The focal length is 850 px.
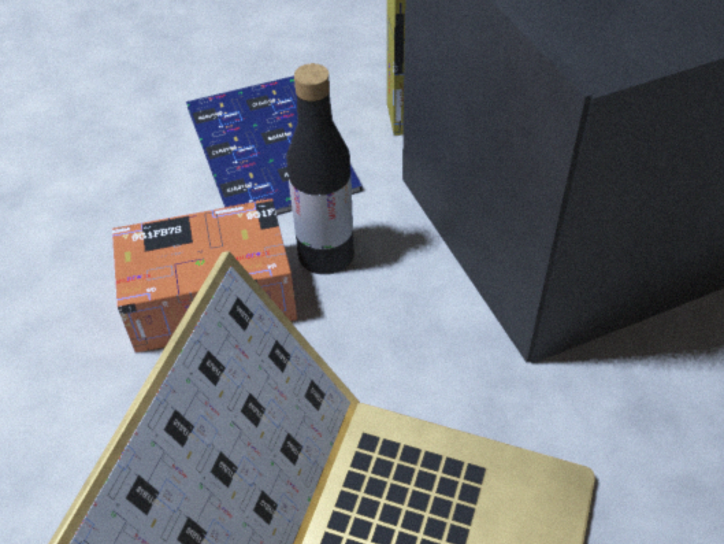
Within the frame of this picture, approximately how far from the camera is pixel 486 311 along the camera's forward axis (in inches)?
33.24

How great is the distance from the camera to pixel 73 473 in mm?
740

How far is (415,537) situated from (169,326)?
0.303 meters

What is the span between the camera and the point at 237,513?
24.81 inches

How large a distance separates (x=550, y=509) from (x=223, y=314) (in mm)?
311

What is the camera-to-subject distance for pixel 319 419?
0.719 m

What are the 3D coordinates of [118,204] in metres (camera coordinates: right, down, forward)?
(-0.274, -0.076, 0.954)

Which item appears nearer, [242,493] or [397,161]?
[242,493]

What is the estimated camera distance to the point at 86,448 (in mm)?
755

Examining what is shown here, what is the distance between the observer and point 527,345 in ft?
2.585

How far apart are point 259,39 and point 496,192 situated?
547 millimetres

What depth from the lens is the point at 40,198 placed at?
0.964 metres

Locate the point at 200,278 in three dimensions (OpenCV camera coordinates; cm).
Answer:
(-15.0, 0.6, 78.5)

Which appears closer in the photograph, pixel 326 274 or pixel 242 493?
pixel 242 493

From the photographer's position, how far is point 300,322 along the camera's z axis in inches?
33.10

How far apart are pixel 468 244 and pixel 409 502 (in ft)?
0.881

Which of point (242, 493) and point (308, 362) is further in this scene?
point (308, 362)
